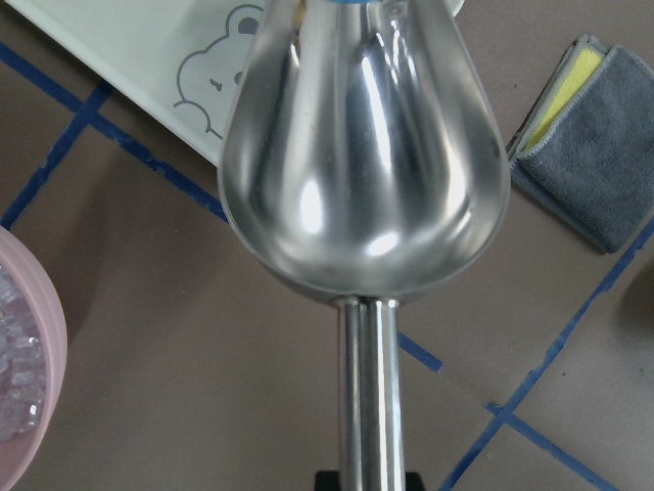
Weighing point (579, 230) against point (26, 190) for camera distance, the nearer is point (26, 190).
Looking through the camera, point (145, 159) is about 330 mm away.
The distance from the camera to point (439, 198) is 133 mm.
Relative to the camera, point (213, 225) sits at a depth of 343 mm.
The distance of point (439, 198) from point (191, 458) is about 322 mm.
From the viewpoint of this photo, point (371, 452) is 102 mm away.
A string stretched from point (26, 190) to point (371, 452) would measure 319 mm.
